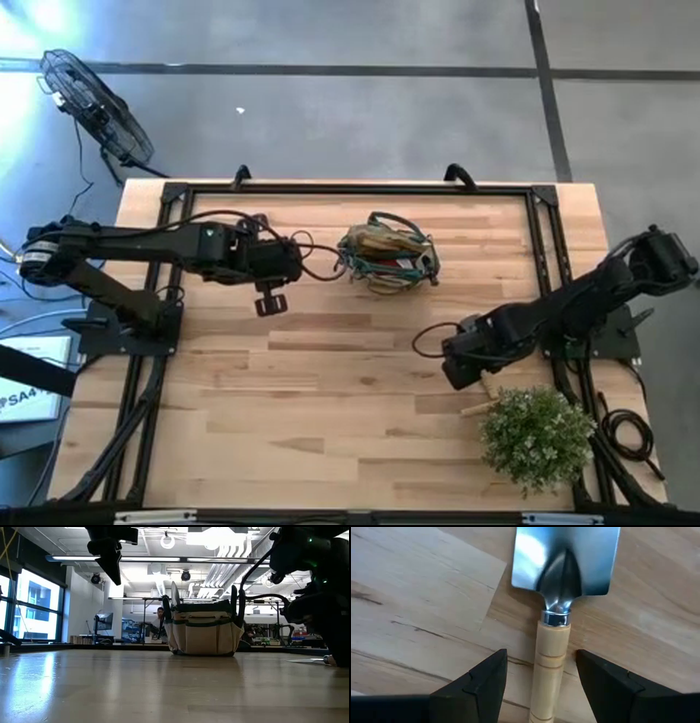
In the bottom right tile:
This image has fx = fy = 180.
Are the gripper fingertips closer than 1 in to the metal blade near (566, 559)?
no
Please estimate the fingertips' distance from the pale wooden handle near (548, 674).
1.6 cm.
